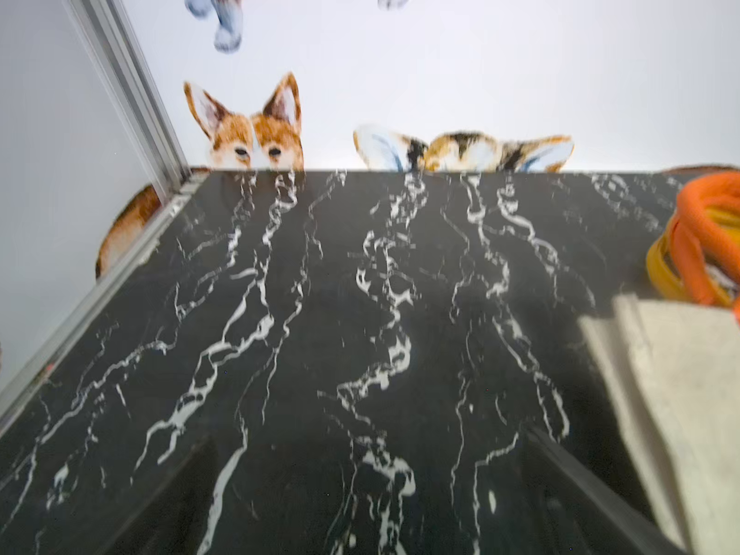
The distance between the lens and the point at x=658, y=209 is 0.340 m.
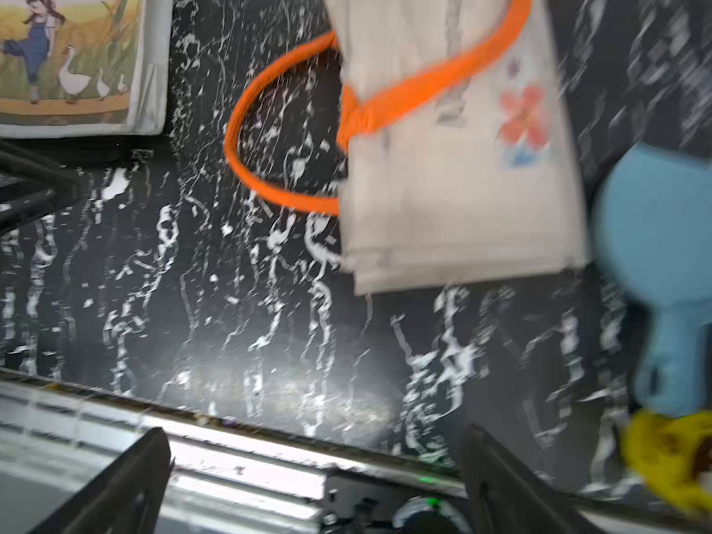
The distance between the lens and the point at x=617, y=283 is 0.298 m.
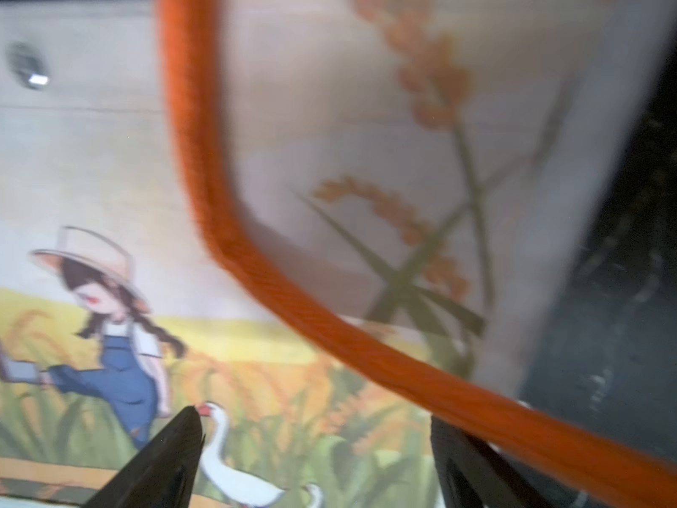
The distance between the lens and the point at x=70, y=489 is 0.155 m.
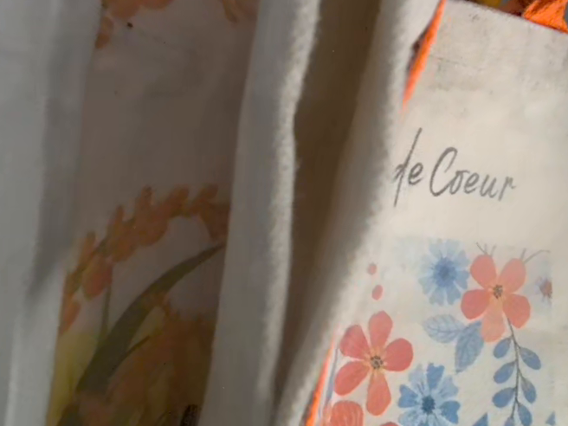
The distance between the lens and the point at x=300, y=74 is 0.085 m.
